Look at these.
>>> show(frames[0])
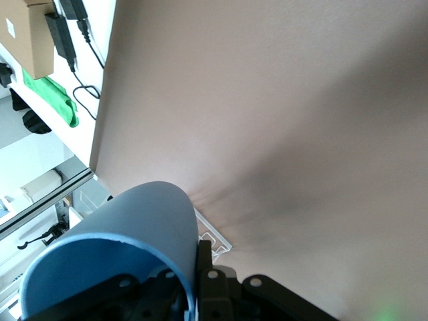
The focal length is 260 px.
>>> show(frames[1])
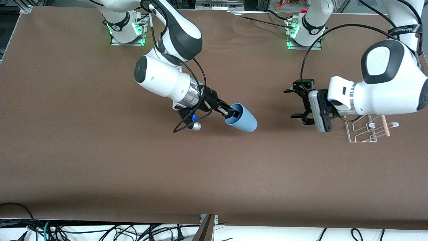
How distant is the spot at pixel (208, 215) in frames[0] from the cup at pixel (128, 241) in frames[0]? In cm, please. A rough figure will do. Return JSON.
{"result_cm": 70}
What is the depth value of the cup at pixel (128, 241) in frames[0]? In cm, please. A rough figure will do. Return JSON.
{"result_cm": 11}
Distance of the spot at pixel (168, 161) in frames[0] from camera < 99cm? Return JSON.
{"result": true}
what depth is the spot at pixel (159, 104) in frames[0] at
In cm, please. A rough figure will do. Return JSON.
{"result_cm": 63}
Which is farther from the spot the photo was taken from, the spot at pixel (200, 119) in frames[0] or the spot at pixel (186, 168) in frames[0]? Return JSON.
{"result": "spot at pixel (186, 168) in frames[0]"}
